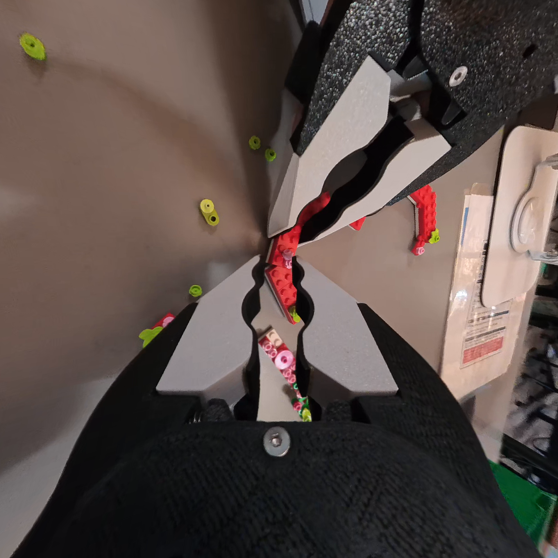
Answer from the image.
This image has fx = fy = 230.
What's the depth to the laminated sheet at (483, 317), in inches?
13.0
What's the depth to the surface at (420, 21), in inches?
2.8
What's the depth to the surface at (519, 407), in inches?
115.0
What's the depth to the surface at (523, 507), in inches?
11.0
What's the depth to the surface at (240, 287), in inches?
4.1
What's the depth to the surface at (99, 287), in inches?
5.0
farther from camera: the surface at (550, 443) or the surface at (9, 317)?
surface at (550, 443)
